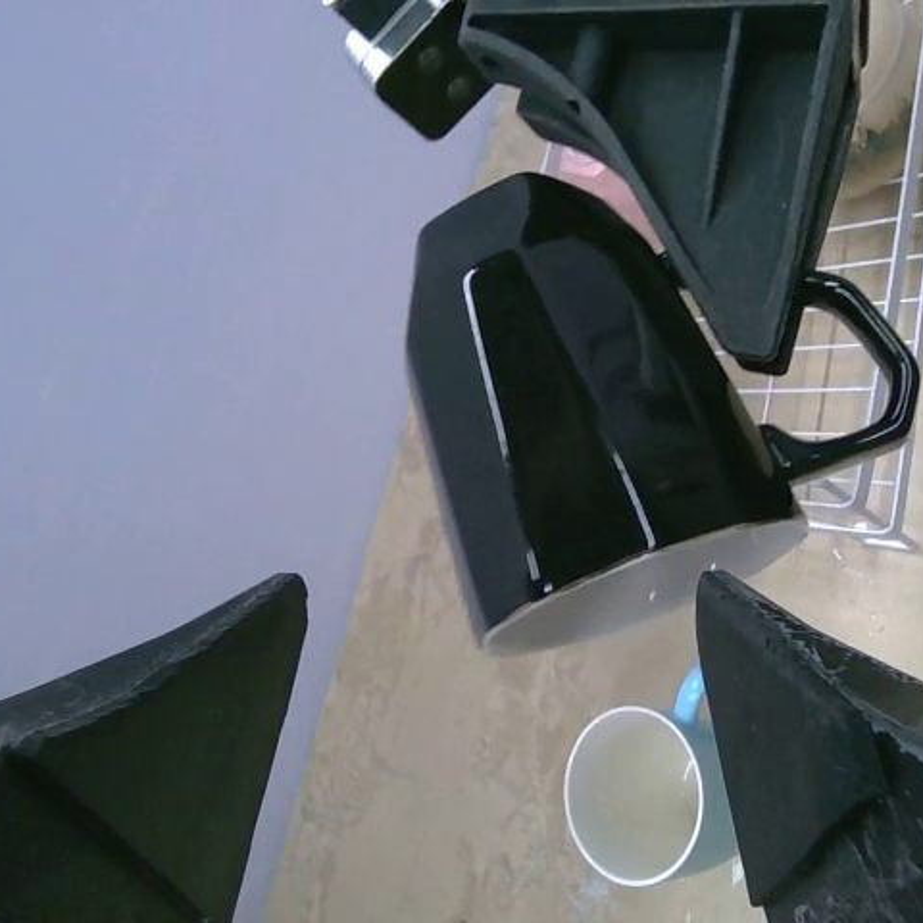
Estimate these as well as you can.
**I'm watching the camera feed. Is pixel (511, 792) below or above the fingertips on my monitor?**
Pixel (511, 792) appears below the fingertips in the image.

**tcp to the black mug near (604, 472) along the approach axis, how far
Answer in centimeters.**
About 2.0 centimeters.

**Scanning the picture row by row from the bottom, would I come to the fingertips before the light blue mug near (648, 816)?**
No.

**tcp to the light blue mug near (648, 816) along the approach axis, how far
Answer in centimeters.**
About 5.4 centimeters.

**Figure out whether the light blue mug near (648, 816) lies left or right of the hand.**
I'd say right.

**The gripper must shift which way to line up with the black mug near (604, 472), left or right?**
That's right.

